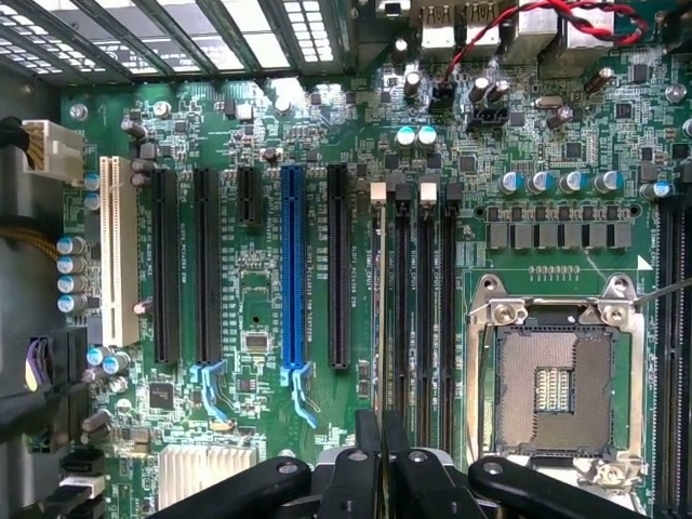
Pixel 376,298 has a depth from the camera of 194 mm.
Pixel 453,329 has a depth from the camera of 192 mm.
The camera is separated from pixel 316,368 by 199 mm.
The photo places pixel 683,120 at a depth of 182 mm.
